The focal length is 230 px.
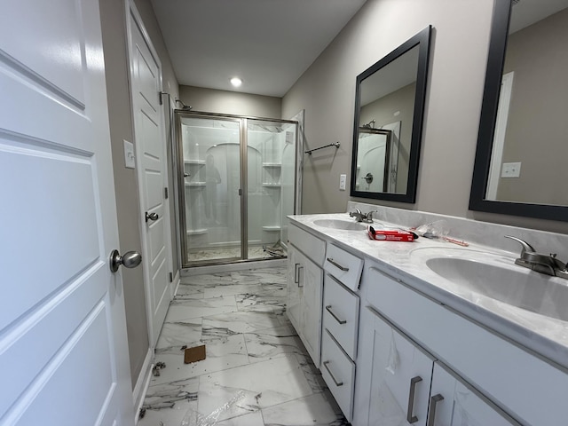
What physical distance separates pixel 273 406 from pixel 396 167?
4.96 ft

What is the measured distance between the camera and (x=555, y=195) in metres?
0.77

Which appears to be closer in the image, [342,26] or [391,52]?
[391,52]

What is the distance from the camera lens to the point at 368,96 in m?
1.61

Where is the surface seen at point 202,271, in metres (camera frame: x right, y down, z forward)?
(-1.01, 0.72, 2.81)

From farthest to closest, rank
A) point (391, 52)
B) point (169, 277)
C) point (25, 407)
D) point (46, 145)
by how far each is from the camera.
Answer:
point (169, 277) > point (391, 52) > point (46, 145) > point (25, 407)

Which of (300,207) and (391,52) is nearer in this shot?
(391,52)

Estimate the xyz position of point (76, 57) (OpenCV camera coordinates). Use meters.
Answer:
(-0.50, -0.37, 0.54)

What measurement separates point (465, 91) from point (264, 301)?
207 centimetres

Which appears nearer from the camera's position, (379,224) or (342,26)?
(379,224)

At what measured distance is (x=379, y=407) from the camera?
824 mm

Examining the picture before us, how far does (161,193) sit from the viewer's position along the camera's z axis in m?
1.83

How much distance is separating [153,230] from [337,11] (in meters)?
2.08

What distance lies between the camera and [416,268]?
72 cm

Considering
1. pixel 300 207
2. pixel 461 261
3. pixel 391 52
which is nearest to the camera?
pixel 461 261

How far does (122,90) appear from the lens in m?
1.09

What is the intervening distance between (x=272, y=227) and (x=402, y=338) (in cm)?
289

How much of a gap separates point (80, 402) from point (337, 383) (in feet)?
3.26

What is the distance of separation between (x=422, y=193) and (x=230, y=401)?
1525 mm

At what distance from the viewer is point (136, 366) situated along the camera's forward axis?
1.17 m

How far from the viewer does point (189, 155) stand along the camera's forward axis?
3.06m

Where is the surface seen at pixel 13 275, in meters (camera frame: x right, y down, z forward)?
(-0.41, 0.09, 0.34)

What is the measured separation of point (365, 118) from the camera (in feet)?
5.41
